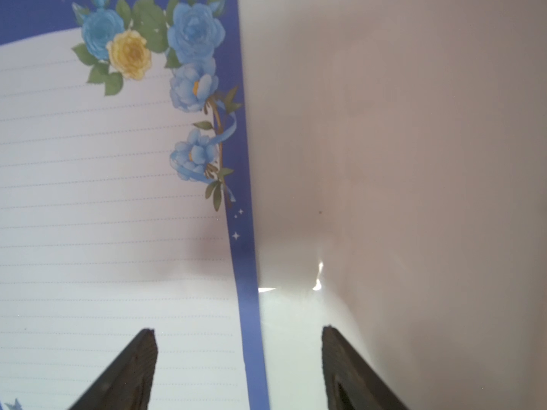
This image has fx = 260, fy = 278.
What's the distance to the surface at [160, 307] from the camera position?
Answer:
0.128m
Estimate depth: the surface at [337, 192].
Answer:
0.114m
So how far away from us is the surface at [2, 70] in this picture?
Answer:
0.095m
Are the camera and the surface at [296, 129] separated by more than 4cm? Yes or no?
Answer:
Yes
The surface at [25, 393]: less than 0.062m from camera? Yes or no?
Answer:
No
